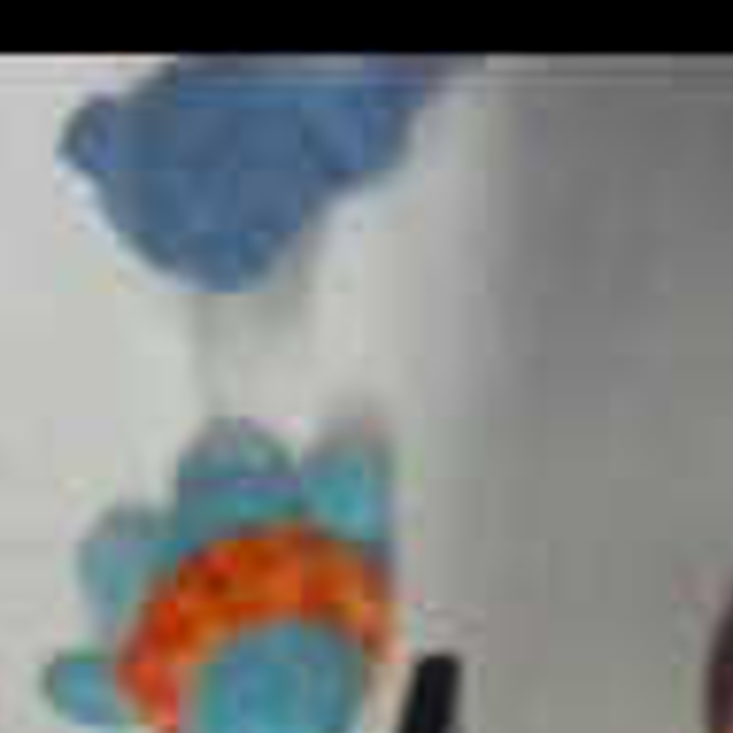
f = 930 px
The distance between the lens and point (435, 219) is 15.0in.
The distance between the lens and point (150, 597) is 14.0in.
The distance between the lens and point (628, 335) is 14.5in.
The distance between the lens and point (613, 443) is 14.7in.
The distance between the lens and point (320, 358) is 15.6in.
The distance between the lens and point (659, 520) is 14.7in.
